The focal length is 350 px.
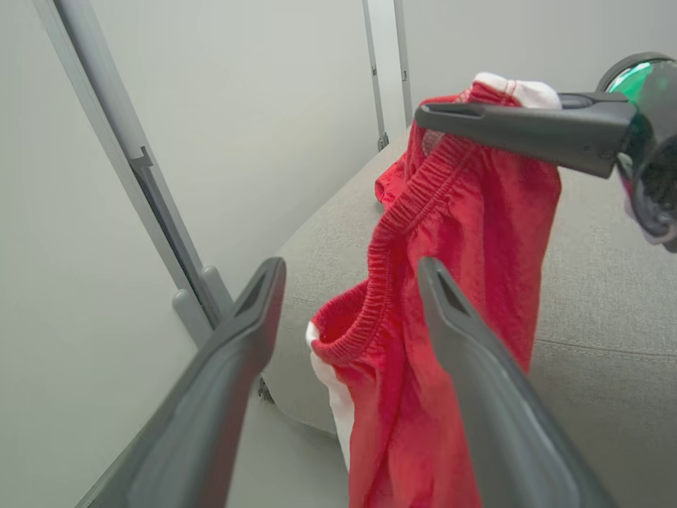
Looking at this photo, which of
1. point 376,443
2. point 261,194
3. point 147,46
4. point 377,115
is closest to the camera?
point 376,443

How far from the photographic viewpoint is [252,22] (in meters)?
0.780

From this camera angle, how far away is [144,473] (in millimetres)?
54

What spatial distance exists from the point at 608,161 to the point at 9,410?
67.5 cm

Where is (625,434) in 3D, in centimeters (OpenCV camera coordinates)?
(24.2, 15.4, 27.0)

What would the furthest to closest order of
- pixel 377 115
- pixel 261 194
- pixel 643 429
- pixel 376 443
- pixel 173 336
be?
pixel 377 115
pixel 261 194
pixel 173 336
pixel 643 429
pixel 376 443

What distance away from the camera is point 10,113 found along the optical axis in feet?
1.423

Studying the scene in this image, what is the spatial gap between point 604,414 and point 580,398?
0.022 meters

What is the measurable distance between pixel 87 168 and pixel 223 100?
317 mm

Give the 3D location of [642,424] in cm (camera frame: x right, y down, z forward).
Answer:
(24.9, 14.1, 26.1)

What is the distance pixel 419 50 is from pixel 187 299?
123.7cm

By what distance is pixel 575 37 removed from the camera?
996 mm

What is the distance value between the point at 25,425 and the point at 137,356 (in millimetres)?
172

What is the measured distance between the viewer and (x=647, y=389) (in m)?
0.257

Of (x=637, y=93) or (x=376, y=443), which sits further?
(x=376, y=443)

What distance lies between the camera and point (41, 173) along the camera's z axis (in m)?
0.471

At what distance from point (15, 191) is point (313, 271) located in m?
0.397

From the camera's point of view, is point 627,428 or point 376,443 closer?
point 376,443

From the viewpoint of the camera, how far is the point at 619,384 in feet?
0.871

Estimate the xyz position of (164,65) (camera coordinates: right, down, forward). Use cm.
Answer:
(-30.7, -33.4, 60.8)

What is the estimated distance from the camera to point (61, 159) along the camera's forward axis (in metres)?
0.490

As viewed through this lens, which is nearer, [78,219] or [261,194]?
[78,219]

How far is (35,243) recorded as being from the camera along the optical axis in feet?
1.553
